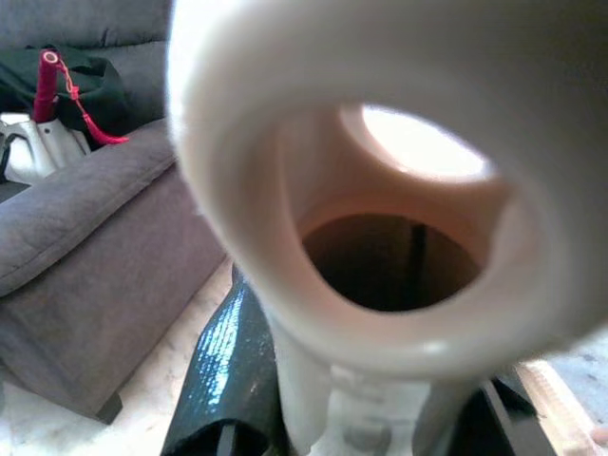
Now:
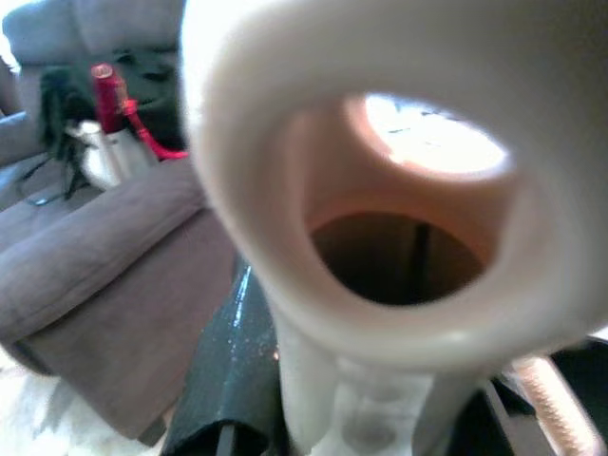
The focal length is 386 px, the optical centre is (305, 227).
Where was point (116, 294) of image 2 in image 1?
[80, 259]
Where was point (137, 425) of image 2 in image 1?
[99, 396]
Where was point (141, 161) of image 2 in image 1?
[74, 151]
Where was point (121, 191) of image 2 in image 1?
[69, 171]
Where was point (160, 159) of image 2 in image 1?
[95, 147]
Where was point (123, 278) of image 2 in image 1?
[85, 245]
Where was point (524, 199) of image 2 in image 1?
moved
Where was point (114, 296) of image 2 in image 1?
[78, 262]
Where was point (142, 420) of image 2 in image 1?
[105, 390]
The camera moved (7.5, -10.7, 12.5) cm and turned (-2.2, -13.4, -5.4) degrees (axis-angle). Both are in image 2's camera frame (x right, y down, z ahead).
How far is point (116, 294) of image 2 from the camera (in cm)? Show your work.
Match in image 1: (80, 259)
Lens distortion: small
Corrected for the turn = (80, 259) rotated by (2.2, 13.4, 5.4) degrees = (187, 226)
Disparity in x = 187 - 116 = 71 px
Pixels from centre = 187 - 305 = -118 px
Depth = (focal length * move right - pixels from centre * move ahead) / disparity = (386 * 7.5 - (-118) * 12.5) / 71 = (2895 - (-1475)) / 71 = 4370 / 71 = 61.5 cm
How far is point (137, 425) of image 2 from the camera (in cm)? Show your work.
Match in image 1: (99, 396)
Lens distortion: small
Corrected for the turn = (99, 396) rotated by (2.2, 13.4, 5.4) degrees = (193, 350)
Disparity in y = 350 - 425 = -75 px
Pixels from centre = 350 - 227 = 123 px
Depth = (focal length * move down - pixels from centre * move ahead) / disparity = (386 * (-10.7) - 123 * 12.5) / (-75) = (-4130.2 - 1537.5) / (-75) = -5667.7 / (-75) = 75.6 cm
